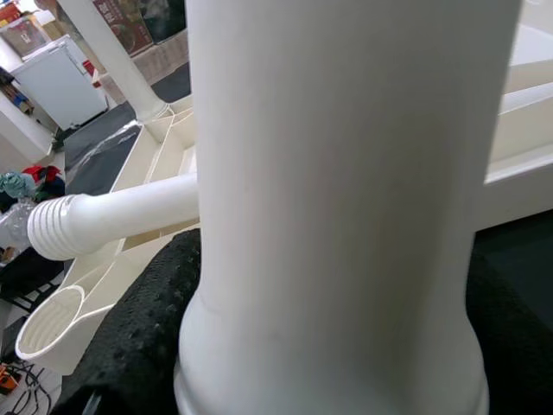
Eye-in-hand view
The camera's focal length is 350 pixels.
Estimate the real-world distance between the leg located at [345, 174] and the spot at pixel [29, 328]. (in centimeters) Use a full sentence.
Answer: The distance of the leg located at [345, 174] from the spot at pixel [29, 328] is about 27.9 centimeters.
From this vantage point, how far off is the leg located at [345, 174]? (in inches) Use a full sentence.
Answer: The leg located at [345, 174] is at a depth of 1.9 inches.
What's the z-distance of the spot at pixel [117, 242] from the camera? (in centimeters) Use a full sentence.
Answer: The estimated depth of the spot at pixel [117, 242] from the camera is 27.0 centimeters.
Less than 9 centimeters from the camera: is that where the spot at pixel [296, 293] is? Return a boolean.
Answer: True
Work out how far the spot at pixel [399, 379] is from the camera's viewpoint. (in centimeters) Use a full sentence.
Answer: The depth of the spot at pixel [399, 379] is 6.3 centimeters.
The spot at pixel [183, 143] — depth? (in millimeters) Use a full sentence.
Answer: The distance from the camera to the spot at pixel [183, 143] is 429 millimeters.
